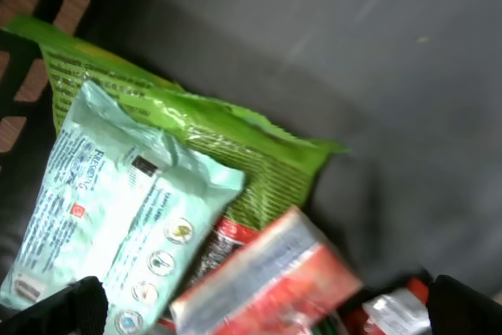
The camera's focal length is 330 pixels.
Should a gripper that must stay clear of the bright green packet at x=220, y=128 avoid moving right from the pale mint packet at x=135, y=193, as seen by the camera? Yes
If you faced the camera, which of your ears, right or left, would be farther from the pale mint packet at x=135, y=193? Left
